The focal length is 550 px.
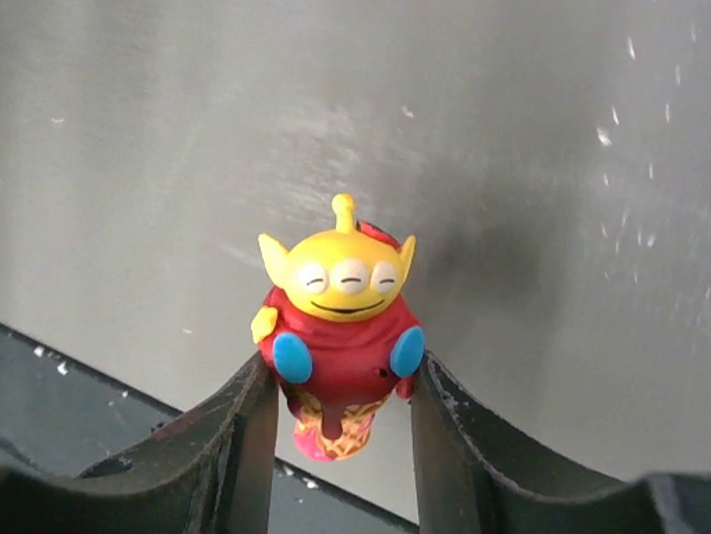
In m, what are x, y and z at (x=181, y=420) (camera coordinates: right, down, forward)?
(-0.030, 0.027, 0.095)

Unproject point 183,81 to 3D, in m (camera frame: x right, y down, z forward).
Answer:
(-0.062, -0.067, 0.201)

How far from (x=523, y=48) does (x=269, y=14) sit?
3.30 inches

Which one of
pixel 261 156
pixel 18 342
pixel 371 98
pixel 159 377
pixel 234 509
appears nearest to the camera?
pixel 234 509

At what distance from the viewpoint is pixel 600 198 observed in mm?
145

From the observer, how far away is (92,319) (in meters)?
0.240

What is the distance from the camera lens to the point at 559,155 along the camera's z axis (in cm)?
14.8

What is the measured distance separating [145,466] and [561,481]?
0.054 metres

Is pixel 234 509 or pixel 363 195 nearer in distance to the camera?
pixel 234 509

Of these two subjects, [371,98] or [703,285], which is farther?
[371,98]

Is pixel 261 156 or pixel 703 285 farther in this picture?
pixel 261 156

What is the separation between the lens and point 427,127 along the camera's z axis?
164 mm

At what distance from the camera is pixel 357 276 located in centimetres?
12.0

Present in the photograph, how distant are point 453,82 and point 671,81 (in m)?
0.056

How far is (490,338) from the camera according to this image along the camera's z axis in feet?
0.537

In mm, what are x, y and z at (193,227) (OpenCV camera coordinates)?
(-61, -15, 208)

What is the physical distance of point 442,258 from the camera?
167 mm

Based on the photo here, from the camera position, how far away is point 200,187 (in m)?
0.204

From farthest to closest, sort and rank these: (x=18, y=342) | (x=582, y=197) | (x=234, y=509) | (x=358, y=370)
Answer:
(x=18, y=342), (x=582, y=197), (x=358, y=370), (x=234, y=509)

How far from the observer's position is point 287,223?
0.190 metres

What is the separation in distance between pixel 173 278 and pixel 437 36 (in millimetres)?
132

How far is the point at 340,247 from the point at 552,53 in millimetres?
80

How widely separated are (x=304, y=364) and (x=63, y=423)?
0.192 metres
